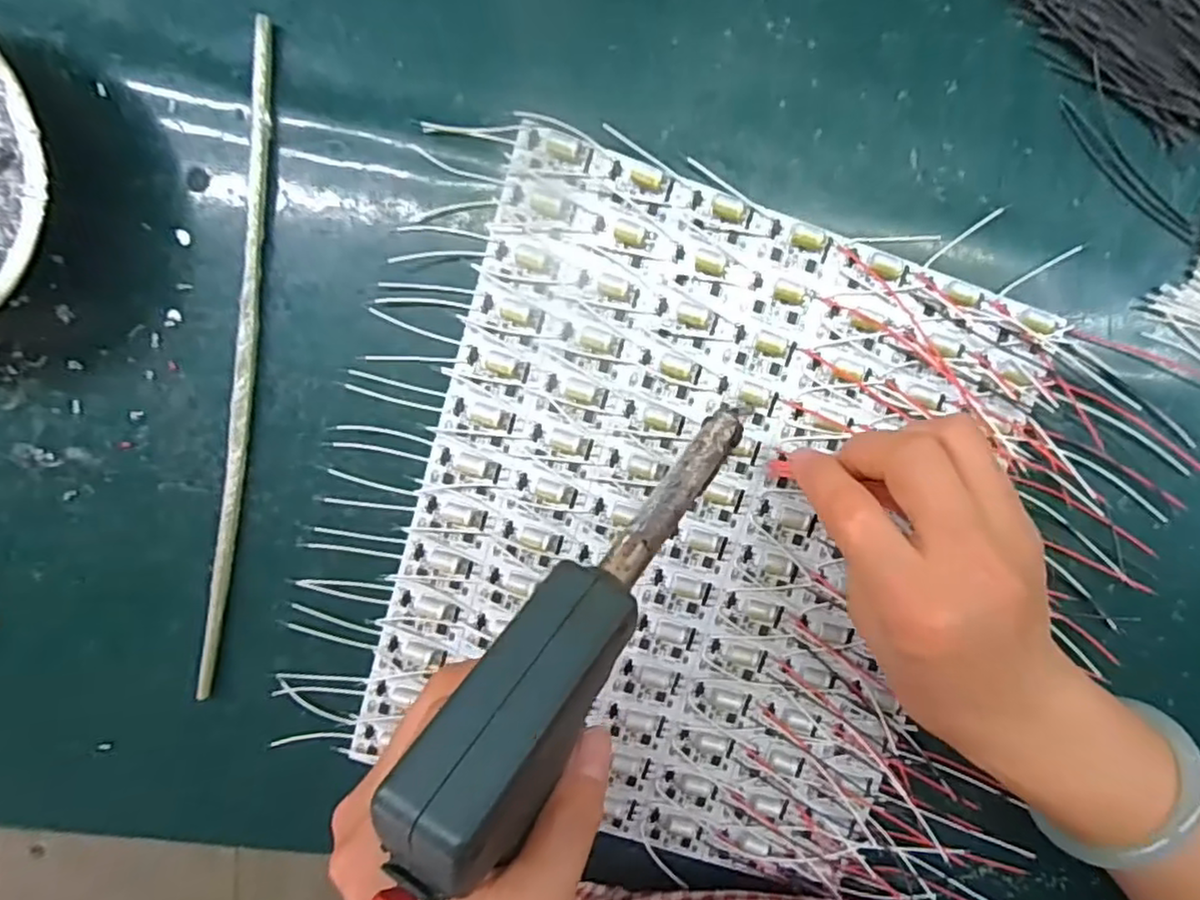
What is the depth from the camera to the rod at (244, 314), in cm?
28.1
